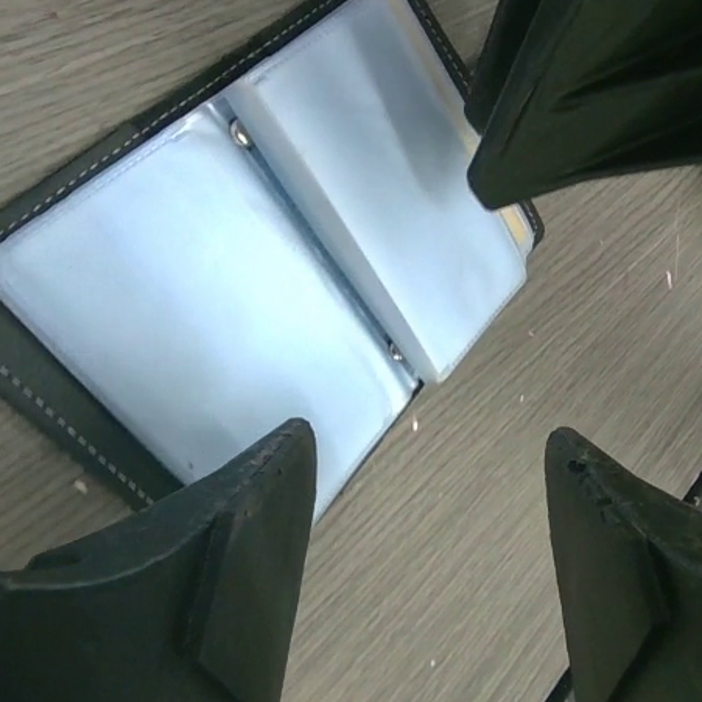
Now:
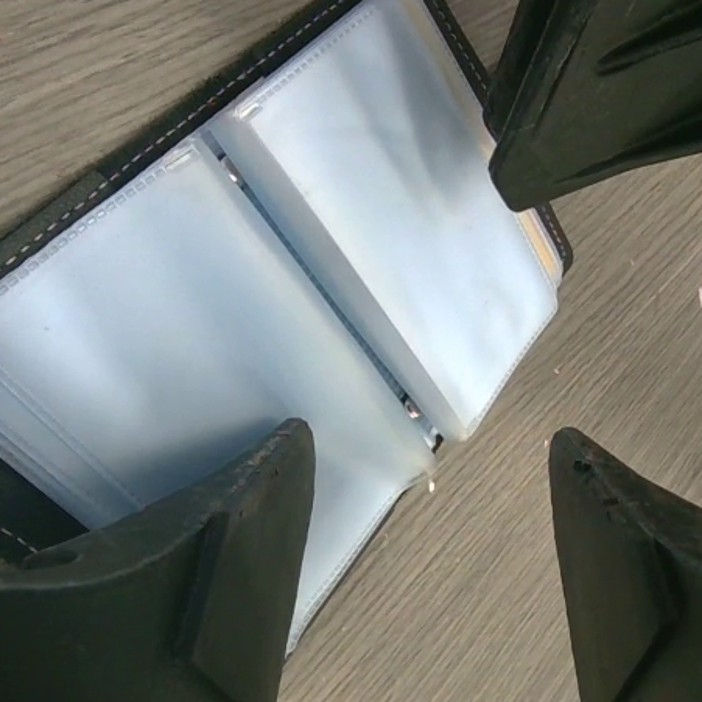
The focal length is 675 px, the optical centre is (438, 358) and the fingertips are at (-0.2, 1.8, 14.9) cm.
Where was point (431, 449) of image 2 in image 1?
[414, 390]
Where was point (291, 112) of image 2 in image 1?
[292, 85]
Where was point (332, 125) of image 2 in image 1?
[327, 98]
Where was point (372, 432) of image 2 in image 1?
[361, 370]
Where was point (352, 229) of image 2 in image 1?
[344, 189]
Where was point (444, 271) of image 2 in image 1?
[424, 234]
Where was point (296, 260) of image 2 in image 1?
[294, 214]
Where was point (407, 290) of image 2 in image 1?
[391, 248]
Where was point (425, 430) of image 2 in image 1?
[408, 372]
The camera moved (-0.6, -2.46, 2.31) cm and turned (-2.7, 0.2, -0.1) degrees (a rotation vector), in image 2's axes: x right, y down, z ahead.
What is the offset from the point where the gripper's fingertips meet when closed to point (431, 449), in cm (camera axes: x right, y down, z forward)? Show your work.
Match in image 1: (414, 390)
Lens distortion: small
Without the rotation = (414, 390) rotated by (2.7, -0.2, 0.1) degrees = (412, 358)
Disparity in y = 358 − 449 = -91 px
Pixels from centre = 358 − 358 = 0 px
Depth = (focal length × move down − pixels from centre × move ahead) ÷ disparity = (675 × (-2.46) − 0 × 2.31) ÷ (-91) = (-1660.5 − 0) ÷ (-91) = -1660.5 ÷ (-91) = 18.2 cm
Right of the camera = (x − centre x) × depth ÷ focal length = (431 − 438) × 18.2 ÷ 675 = -0.2 cm
Down from the camera = (y − centre y) × depth ÷ focal length = (449 − 358) × 18.2 ÷ 675 = 2.5 cm
From the fingertips = (right, down, depth) − fingertips = (-0.2, 2.5, 18.2) − (-0.2, 1.8, 14.9) = (0.0, 0.7, 3.3) cm
Between the fingers? no
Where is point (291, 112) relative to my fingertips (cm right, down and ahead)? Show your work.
Match in image 1: (292, 85)
Lens distortion: small
Without the rotation = (292, 85) rotated by (2.7, -0.2, 0.1) degrees = (287, 47)
Disparity in y = 47 − 112 = -65 px
Pixels from centre = 47 − 358 = -311 px
Depth = (focal length × move down − pixels from centre × move ahead) ÷ disparity = (675 × (-2.46) − (-311) × 2.31) ÷ (-65) = (-1660.5 − (-718.41)) ÷ (-65) = -942.09 ÷ (-65) = 14.5 cm
Right of the camera = (x − centre x) × depth ÷ focal length = (291 − 438) × 14.5 ÷ 675 = -3.2 cm
Down from the camera = (y − centre y) × depth ÷ focal length = (112 − 358) × 14.5 ÷ 675 = -5.3 cm
From the fingertips = (right, down, depth) − fingertips = (-3.2, -5.3, 14.5) − (-0.2, 1.8, 14.9) = (-3.0, -7.1, -0.4) cm
Between the fingers? no
